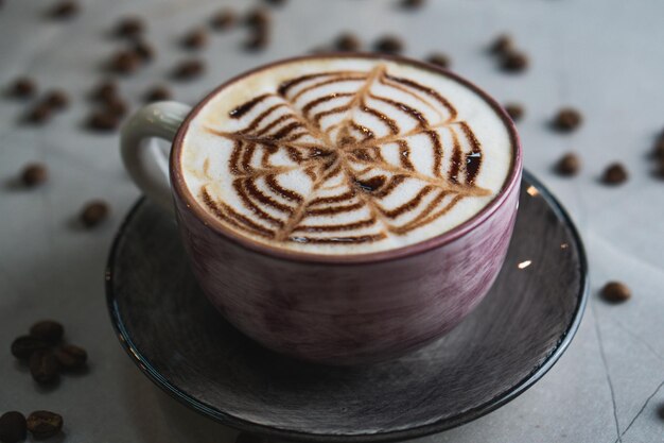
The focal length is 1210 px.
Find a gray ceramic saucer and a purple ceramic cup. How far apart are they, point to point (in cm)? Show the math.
Gray ceramic saucer: pixel (369, 390), depth ≈ 37.8 cm
Purple ceramic cup: pixel (328, 284), depth ≈ 34.6 cm
Gap across the image ≈ 3.7 cm
Depth gap = 37.8 − 34.6 = 3.2 cm
Straight-line distance = √(gap across the image² + depth gap²) = √(3.7² + 3.2²) = 4.9 cm
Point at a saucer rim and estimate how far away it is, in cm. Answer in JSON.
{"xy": [360, 437], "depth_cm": 35.0}
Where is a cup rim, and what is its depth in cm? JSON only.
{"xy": [366, 256], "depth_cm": 34.2}
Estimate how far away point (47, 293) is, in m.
0.458
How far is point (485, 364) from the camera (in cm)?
38.1
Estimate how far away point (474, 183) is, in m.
0.369
